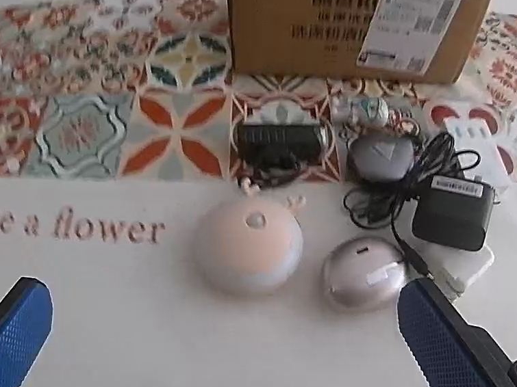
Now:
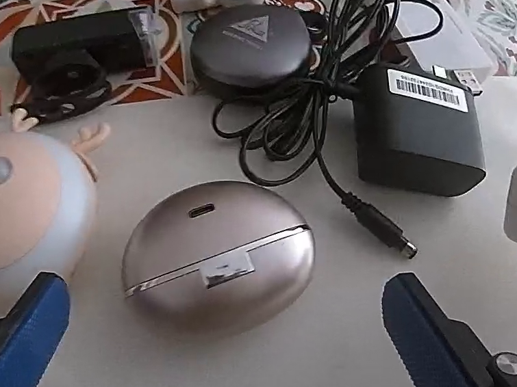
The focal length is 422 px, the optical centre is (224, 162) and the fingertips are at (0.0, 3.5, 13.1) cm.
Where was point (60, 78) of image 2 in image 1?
[270, 162]
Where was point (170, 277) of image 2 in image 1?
[349, 283]
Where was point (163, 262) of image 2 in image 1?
[344, 276]
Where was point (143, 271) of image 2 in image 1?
[333, 280]
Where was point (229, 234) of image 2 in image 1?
[376, 263]
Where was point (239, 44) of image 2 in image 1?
[376, 157]
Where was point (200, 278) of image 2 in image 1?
[365, 284]
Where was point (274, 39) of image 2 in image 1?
[395, 158]
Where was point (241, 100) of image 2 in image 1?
[363, 187]
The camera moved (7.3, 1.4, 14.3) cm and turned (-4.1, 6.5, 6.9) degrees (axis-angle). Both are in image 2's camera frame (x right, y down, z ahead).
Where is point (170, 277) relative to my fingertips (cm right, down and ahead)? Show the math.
In image 1: (349, 283)
Lens distortion: too large to triangulate
Estimated depth: about 12.0 cm
Right of the camera = (x - centre x) * depth / focal length = (170 - 224) * 12.0 / 422 = -1.5 cm
Down from the camera = (y - centre y) * depth / focal length = (277 - 162) * 12.0 / 422 = 3.3 cm
Offset = (right, down, depth) - fingertips = (-1.5, 3.3, 12.0) - (0.0, 3.5, 13.1) = (-1.5, -0.2, -1.1) cm
Between the fingers? yes
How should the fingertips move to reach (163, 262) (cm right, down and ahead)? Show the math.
In image 1: (344, 276)
Lens distortion: too large to triangulate
Estimated depth: about 12.3 cm
Right of the camera = (x - centre x) * depth / focal length = (163 - 224) * 12.3 / 422 = -1.8 cm
Down from the camera = (y - centre y) * depth / focal length = (262 - 162) * 12.3 / 422 = 2.9 cm
Offset = (right, down, depth) - fingertips = (-1.8, 2.9, 12.3) - (0.0, 3.5, 13.1) = (-1.8, -0.6, -0.8) cm
Between the fingers? yes
